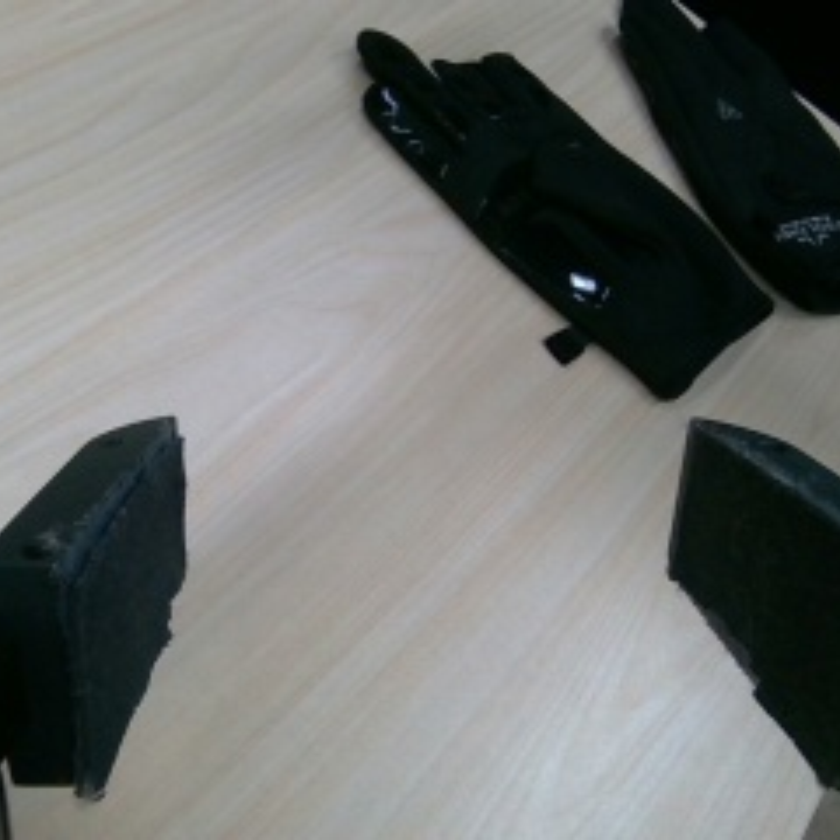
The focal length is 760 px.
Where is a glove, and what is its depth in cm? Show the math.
Pixel: (596, 236)
Opposite edges: (433, 72), (702, 367)
Size in pixels = √((702 - 433)² + (367 - 72)²) = 399 px
Actual size ≈ 18.0 cm
Distance from the camera = focal length · actual size / size in pixels = 760 · 18.0 / 399 = 34.3 cm
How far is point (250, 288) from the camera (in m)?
0.291
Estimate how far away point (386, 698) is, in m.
0.236
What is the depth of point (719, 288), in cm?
32.4
